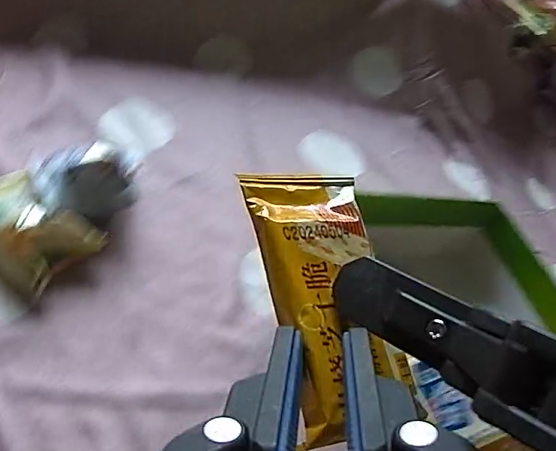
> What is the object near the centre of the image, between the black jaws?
A golden-yellow snack packet
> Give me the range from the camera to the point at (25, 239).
Its depth is about 9.7 inches.
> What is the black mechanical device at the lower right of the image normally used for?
It is normally used for gripping and holding objects.
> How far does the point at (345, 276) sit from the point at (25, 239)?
8.2 inches
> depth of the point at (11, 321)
It's about 9.3 inches away.
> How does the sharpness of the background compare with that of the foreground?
The background is noticeably blurrier than the foreground.
